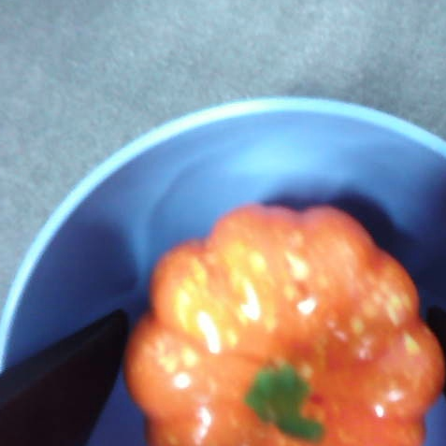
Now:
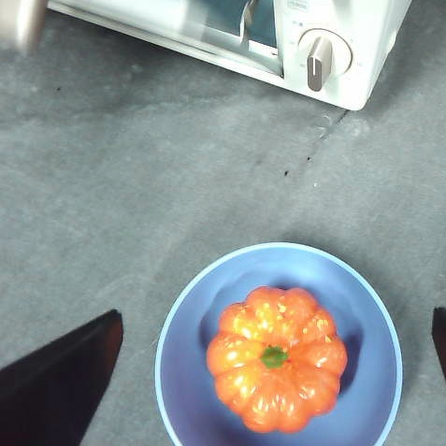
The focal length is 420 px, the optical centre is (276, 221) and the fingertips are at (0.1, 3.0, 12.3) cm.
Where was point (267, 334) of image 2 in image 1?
[263, 335]
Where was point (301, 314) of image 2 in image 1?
[346, 284]
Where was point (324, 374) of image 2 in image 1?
[400, 431]
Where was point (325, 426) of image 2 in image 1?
out of view
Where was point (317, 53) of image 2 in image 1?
out of view
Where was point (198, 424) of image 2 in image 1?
out of view
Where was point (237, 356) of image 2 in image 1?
[189, 389]
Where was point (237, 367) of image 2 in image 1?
[192, 417]
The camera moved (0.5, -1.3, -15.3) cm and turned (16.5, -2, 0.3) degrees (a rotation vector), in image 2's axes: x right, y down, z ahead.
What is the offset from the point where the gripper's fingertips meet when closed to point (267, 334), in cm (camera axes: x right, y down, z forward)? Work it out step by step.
In image 1: (263, 335)
Lens distortion: small
With the camera's turn undone = (263, 335) rotated by (-16.5, 2, -0.3) degrees = (278, 480)
Shift in y = 480 - 334 = 146 px
Pixels from centre = 480 - 221 = 259 px
Depth = (focal length * move down - pixels from centre * move ahead) / shift = (420 * (-1.3) - 259 * (-15.3)) / 146 = (-546 - (-3962.7)) / 146 = 3416.7 / 146 = 23.4 cm
Right of the camera = (x - centre x) * depth / focal length = (267 - 276) * 23.4 / 420 = -0.5 cm
Down from the camera = (y - centre y) * depth / focal length = (334 - 221) * 23.4 / 420 = 6.3 cm
Offset = (right, down, depth) - fingertips = (-0.5, 6.3, 23.4) - (0.1, 3.0, 12.3) = (-0.6, 3.3, 11.1) cm
Between the fingers? no
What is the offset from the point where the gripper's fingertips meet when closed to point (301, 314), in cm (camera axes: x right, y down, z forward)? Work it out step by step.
In image 1: (346, 284)
Lens distortion: small
With the camera's turn undone = (346, 284) rotated by (-16.5, 2, -0.3) degrees = (369, 418)
Shift in y = 418 - 314 = 104 px
Pixels from centre = 418 - 221 = 197 px
Depth = (focal length * move down - pixels from centre * move ahead) / shift = (420 * (-1.3) - 197 * (-15.3)) / 104 = (-546 - (-3014.1)) / 104 = 2468.1 / 104 = 23.7 cm
Right of the camera = (x - centre x) * depth / focal length = (301 - 276) * 23.7 / 420 = 1.4 cm
Down from the camera = (y - centre y) * depth / focal length = (314 - 221) * 23.7 / 420 = 5.2 cm
Offset = (right, down, depth) - fingertips = (1.4, 5.2, 23.7) - (0.1, 3.0, 12.3) = (1.3, 2.2, 11.4) cm
Between the fingers? no
